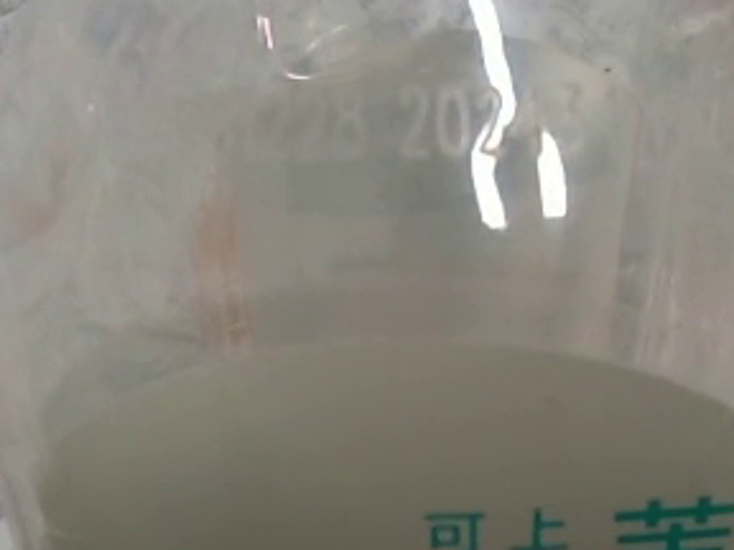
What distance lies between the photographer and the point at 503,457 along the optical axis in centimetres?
4.7

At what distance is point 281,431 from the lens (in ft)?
0.157

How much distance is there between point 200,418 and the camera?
0.161 ft

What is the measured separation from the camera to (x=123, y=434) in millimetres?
52

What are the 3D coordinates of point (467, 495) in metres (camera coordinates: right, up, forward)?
(0.005, -0.011, 0.047)

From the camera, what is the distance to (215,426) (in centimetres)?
4.9

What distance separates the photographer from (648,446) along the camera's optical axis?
47 mm

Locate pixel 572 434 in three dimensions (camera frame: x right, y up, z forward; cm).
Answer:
(1.0, -0.8, 4.6)

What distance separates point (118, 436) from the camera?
52 mm

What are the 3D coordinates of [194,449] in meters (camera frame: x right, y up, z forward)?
(-0.009, -0.009, 0.050)

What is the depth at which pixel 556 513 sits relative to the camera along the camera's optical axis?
47 mm

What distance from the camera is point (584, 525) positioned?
0.048 metres
